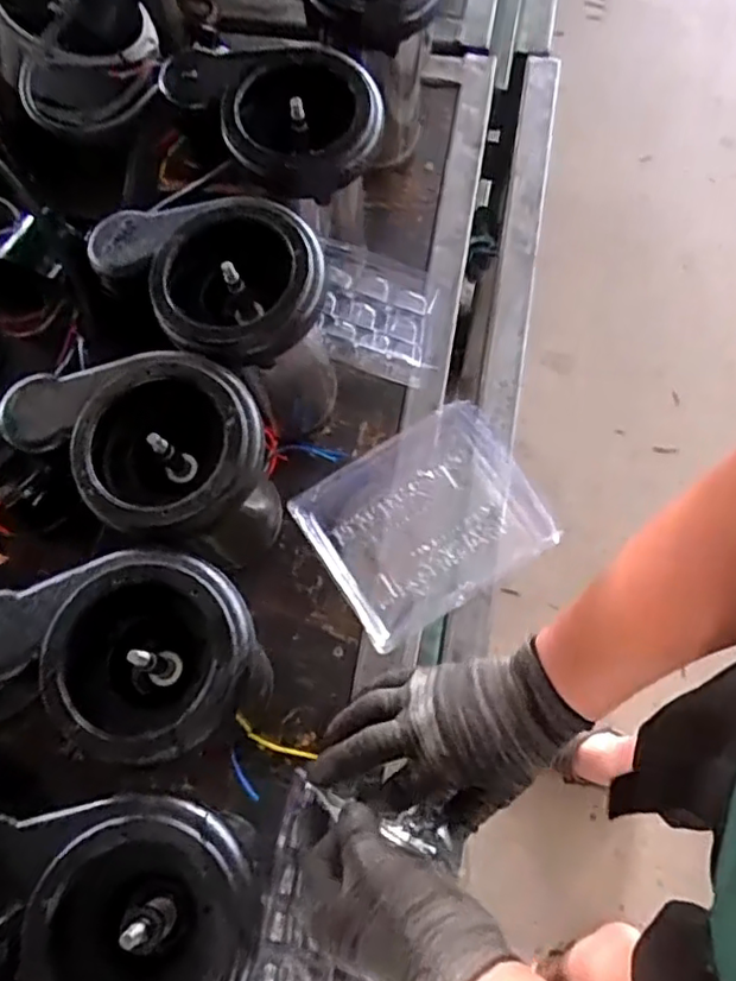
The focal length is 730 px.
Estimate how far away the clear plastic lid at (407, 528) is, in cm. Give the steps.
Edge pixels: (332, 581), (517, 462)
Real size ≈ 18.3 cm
Apparent size = √((517 - 332)² + (581 - 462)²) = 220 px
Depth = focal length × real size / apparent size = 730 × 18.3 / 220 = 60.7 cm
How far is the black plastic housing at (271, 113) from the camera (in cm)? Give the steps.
Edge pixels: (164, 97), (382, 97)
Real size ≈ 16.5 cm
Apparent size = 382 - 164 = 218 px
Depth = focal length × real size / apparent size = 730 × 16.5 / 218 = 55.3 cm
